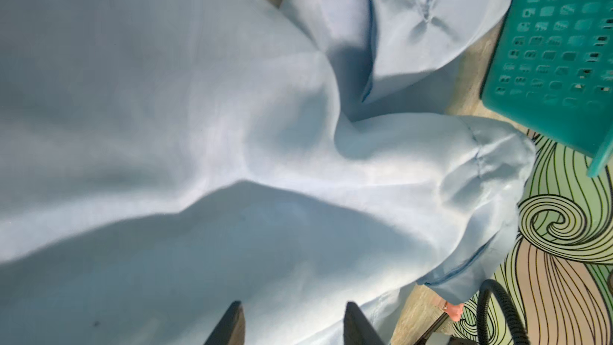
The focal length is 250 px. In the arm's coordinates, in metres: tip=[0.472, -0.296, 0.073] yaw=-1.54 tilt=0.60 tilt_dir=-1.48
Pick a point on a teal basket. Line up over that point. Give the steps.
Teal basket: pixel (571, 77)
Spot straight below the gripper: (228, 227)
Offset right in the image ≈ 0.269 m
Offset up in the image ≈ 0.063 m
Image right, in the arm's axes = (cos(yaw), sin(yaw)) = (cos(-1.54), sin(-1.54)) = (0.031, -1.000)
Image up, in the arm's axes = (-sin(yaw), cos(yaw)) = (1.000, 0.031)
Move = offset right * image right + offset up * image up = 0.269 * (0.031, -1.000) + 0.063 * (1.000, 0.031) = (0.071, -0.267) m
New position = tip + move = (0.472, -0.296) + (0.071, -0.267) = (0.543, -0.563) m
Length of the move = sqrt(0.071^2 + (-0.267)^2) = 0.276 m
Lined up to begin with (within 0.02 m)? 0.276 >= 0.02, so no
